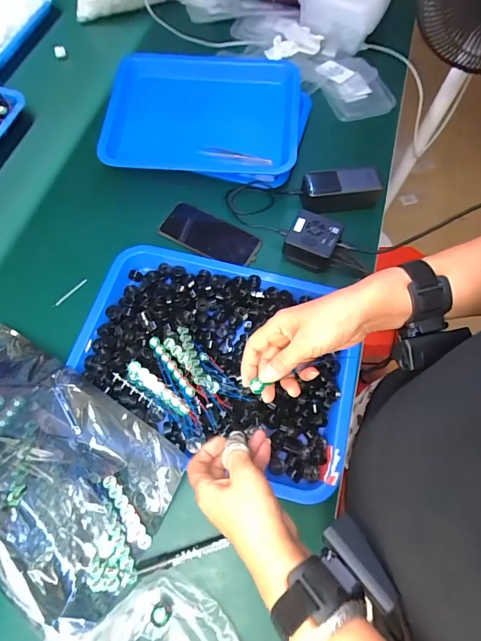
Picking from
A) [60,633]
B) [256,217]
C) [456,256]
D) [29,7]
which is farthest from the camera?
[29,7]

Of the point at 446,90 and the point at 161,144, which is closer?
the point at 161,144

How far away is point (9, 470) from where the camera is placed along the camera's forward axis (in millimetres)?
463

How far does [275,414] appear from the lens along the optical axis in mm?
504

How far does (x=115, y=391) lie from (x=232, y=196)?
14.90 inches

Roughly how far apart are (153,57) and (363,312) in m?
0.596

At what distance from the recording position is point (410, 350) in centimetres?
35.4

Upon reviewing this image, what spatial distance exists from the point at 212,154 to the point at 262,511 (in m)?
0.567

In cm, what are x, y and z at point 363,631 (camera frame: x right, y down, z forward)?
(8.0, 20.3, 24.9)

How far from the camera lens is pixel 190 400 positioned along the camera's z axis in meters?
0.487

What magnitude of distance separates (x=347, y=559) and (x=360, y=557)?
1.0 centimetres

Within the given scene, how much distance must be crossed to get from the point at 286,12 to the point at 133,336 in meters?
0.696

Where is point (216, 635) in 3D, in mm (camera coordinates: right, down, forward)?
(-27, 348, 423)

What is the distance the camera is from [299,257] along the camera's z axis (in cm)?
60.8

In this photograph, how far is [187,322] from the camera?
53.2 cm

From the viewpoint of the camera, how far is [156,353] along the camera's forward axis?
504mm

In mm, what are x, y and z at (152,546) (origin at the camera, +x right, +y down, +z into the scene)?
(-106, 274, 464)

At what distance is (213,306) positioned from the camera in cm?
57.4

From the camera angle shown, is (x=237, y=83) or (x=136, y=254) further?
(x=237, y=83)

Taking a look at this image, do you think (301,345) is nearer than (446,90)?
Yes

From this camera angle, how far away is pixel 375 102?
741 millimetres

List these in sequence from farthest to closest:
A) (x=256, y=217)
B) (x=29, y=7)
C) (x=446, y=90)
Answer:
(x=446, y=90), (x=29, y=7), (x=256, y=217)

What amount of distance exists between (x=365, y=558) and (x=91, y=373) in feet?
1.302
